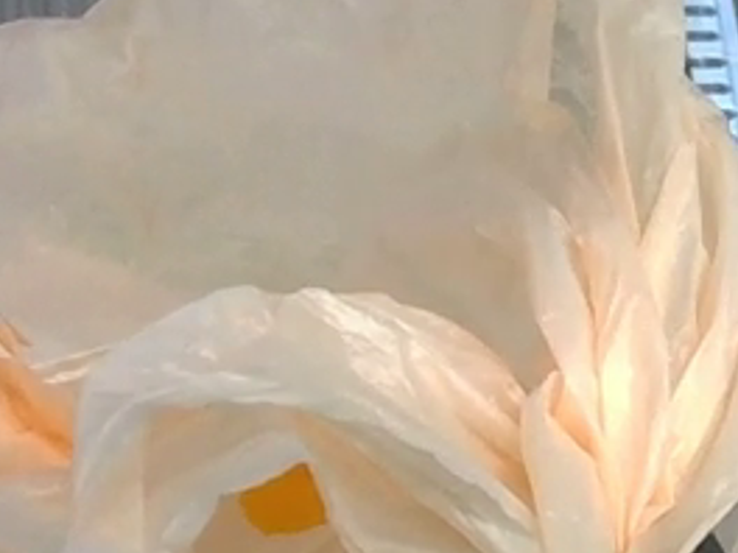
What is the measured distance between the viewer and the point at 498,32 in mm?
130

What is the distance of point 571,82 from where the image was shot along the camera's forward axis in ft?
0.41

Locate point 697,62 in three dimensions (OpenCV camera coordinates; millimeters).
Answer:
(127, -83, 455)

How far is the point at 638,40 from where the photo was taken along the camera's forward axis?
12.5cm

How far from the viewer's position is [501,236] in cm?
11.7

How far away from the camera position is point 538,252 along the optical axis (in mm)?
112

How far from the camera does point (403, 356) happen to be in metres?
0.10

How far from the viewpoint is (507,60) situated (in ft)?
0.42

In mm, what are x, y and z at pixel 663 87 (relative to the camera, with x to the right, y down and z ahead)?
(30, -20, 122)

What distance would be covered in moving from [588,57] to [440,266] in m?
0.03

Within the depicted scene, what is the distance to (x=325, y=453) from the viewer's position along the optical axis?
9.5cm

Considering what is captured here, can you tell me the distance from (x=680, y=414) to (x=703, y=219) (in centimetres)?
2.3

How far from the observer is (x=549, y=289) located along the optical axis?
10.9cm

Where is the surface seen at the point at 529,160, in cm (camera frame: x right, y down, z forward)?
(1.6, -1.2, 12.0)
